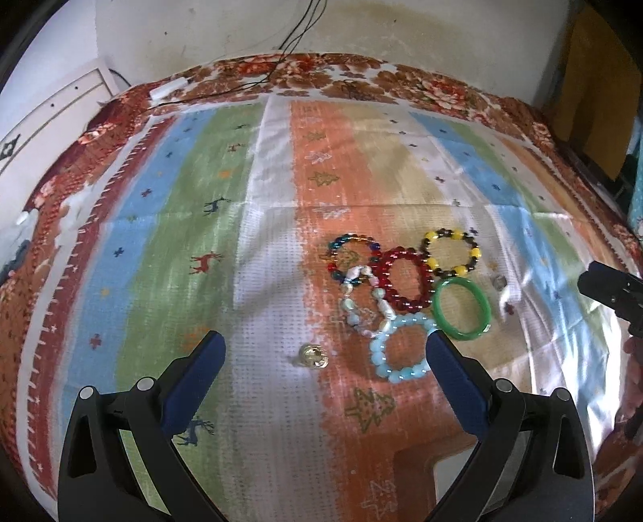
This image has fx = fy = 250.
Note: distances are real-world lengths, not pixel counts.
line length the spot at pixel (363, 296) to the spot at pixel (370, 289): 1.0cm
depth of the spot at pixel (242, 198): 29.0cm
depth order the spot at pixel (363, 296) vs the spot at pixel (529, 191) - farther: the spot at pixel (529, 191)
